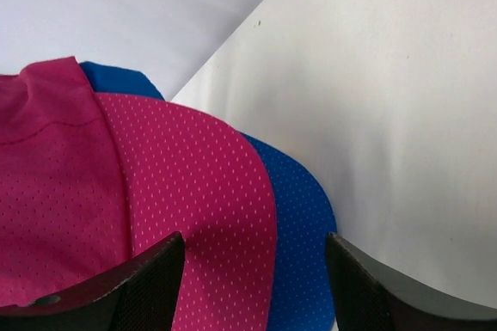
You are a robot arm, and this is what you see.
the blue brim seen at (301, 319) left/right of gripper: right
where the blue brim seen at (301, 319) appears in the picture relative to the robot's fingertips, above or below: below
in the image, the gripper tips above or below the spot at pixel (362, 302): above
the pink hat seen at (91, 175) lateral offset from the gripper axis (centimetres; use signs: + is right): -8.0
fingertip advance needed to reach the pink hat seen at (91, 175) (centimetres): 3.0
